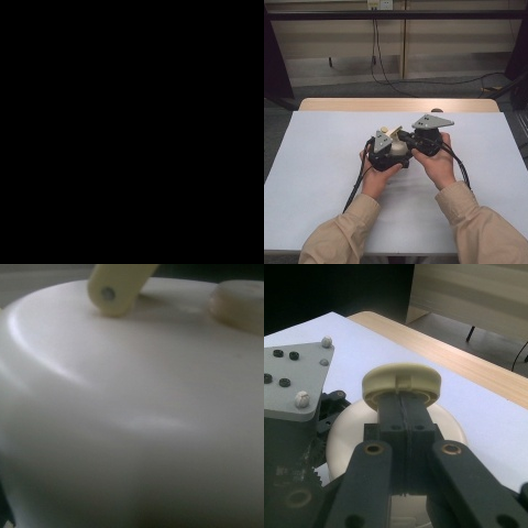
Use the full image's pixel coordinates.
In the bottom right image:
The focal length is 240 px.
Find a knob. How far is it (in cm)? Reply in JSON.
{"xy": [401, 381], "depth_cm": 10.4}
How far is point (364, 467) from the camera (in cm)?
6.1
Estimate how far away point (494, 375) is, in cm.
39.7
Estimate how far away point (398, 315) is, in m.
1.397
